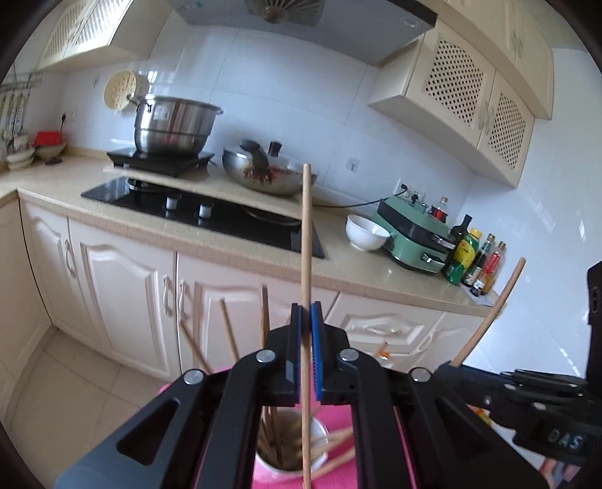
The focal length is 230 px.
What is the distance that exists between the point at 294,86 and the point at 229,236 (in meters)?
0.72

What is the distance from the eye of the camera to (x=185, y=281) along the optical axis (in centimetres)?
51.5

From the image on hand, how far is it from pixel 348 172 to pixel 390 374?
3.298ft

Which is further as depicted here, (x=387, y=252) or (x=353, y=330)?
(x=387, y=252)

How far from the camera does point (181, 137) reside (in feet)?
1.84

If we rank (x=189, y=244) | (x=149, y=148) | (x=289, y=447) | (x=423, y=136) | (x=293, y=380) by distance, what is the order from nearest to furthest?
(x=293, y=380) → (x=289, y=447) → (x=189, y=244) → (x=149, y=148) → (x=423, y=136)

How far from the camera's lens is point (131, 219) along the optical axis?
0.44 meters

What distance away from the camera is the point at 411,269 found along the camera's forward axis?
0.75m

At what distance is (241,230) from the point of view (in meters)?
0.58

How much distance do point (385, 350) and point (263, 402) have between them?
75.3 centimetres

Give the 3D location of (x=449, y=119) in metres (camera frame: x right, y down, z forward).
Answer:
(0.513, -0.466, 0.593)

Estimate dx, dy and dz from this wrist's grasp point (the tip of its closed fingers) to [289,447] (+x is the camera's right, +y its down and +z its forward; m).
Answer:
(-0.013, 0.169, 0.046)

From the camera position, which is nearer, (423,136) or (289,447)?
(289,447)

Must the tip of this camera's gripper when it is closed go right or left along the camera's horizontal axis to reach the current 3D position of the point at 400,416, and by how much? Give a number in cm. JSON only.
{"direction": "right", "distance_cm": 3.4}

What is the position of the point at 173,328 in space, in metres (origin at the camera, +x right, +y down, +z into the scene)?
(-0.391, 0.231, 0.593)

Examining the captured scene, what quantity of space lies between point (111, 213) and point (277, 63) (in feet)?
2.77

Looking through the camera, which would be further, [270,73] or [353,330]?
[270,73]

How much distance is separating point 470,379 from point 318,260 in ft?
1.64

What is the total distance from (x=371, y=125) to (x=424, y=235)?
1.830 feet

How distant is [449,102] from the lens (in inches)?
22.25

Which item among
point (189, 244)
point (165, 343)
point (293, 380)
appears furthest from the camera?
point (165, 343)

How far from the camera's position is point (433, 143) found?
923 millimetres

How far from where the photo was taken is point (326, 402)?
67mm

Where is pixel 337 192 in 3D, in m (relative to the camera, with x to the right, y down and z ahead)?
(0.155, -0.268, 1.020)

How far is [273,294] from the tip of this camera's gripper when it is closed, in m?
0.43

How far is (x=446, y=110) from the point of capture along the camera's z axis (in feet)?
1.90

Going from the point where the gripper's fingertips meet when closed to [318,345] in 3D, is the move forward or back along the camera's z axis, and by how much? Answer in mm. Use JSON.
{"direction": "back", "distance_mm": 45}
